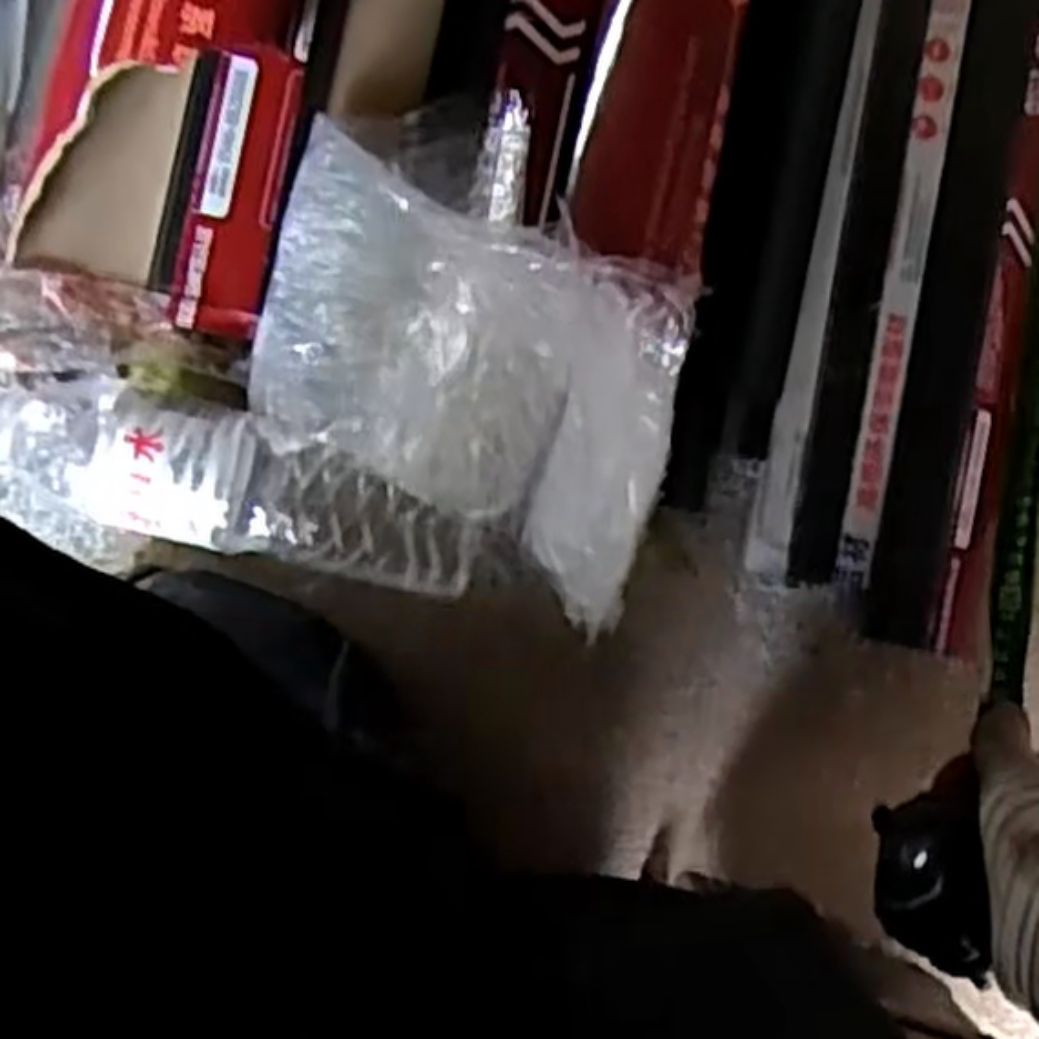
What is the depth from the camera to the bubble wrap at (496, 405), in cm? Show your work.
Edge pixels: (267, 289), (664, 470)
Actual span across the line of sight ≈ 17.8 cm
Apparent span = √((664 − 267)² + (470 − 289)²) = 436 px
Focal length ≈ 1270 px
Distance = focal length × actual span ÷ apparent span = 1270 × 17.8 ÷ 436 = 51.8 cm
